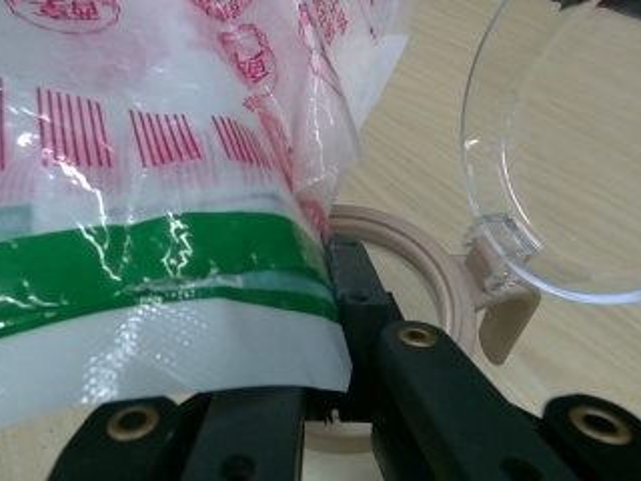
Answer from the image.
I want the depth gap: how far behind the point at (249, 309) is the point at (55, 431), in mm?
The point at (55, 431) is farther from the camera than the point at (249, 309) by 121 mm.
Check which of the point at (463, 315) and the point at (631, 305) is farther from the camera.
Between the point at (463, 315) and the point at (631, 305), the object deeper in the scene is the point at (631, 305).
How far is it from the point at (463, 315) over to the point at (557, 321), in mm?
The estimated distance from the point at (557, 321) to the point at (463, 315) is 142 mm.
From the camera's point of view, which is nearer: the point at (557, 321) or the point at (473, 73)?
In the comparison between the point at (557, 321) and the point at (473, 73), the closer to the camera is the point at (473, 73).
